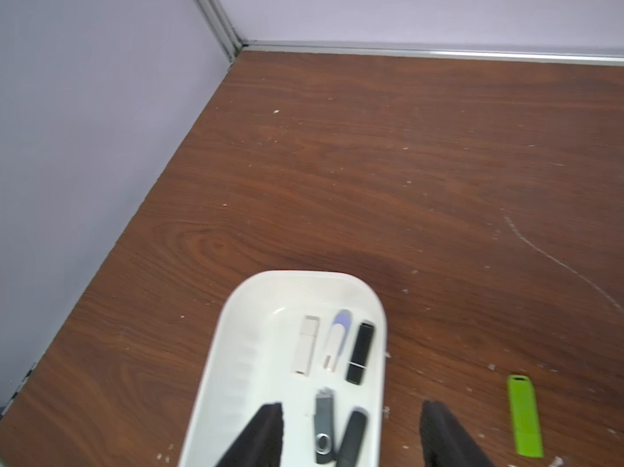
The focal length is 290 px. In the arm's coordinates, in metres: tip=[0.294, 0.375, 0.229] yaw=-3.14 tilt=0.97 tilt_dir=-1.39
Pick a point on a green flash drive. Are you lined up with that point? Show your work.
Green flash drive: pixel (521, 387)
Spot straight below the gripper: (398, 420)
Gap right in the image ≈ 0.112 m
Gap up in the image ≈ 0.026 m
Image right, in the arm's axes = (cos(yaw), sin(yaw)) = (cos(-3.14), sin(-3.14)) = (-1.000, -0.002)
Image up, in the arm's axes = (-sin(yaw), cos(yaw)) = (0.002, -1.000)
Move = gap right × image right + gap up × image up = 0.112 × (-1.000, -0.002) + 0.026 × (0.002, -1.000) = (-0.112, -0.026) m
Target = tip + move = (0.294, 0.375) + (-0.112, -0.026) = (0.182, 0.349) m
Distance to move = √((-0.112)² + (-0.026)²) = 0.115 m
Lined up (within 0.02 m)? 0.115 ≥ 0.02, so no
